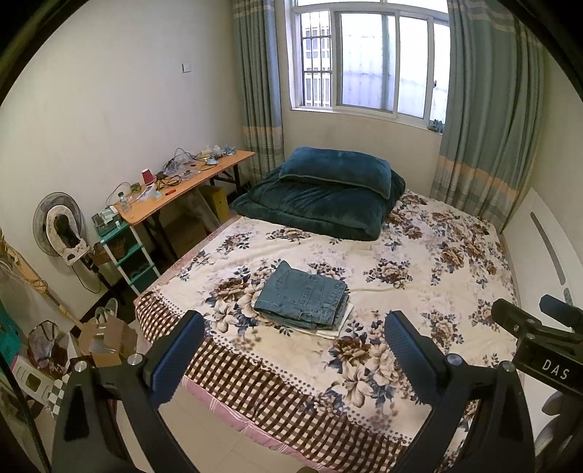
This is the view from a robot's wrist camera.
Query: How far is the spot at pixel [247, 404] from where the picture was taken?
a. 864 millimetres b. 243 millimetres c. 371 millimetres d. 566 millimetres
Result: d.
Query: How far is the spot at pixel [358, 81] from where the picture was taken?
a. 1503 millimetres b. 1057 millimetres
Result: a.
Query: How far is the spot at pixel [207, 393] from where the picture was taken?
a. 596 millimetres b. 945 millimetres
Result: a.
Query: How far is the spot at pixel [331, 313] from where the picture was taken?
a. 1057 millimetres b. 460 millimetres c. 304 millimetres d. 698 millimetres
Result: d.
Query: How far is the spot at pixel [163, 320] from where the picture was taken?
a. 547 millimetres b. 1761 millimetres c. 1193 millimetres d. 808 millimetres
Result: d.
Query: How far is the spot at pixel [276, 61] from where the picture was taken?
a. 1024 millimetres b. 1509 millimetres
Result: b.
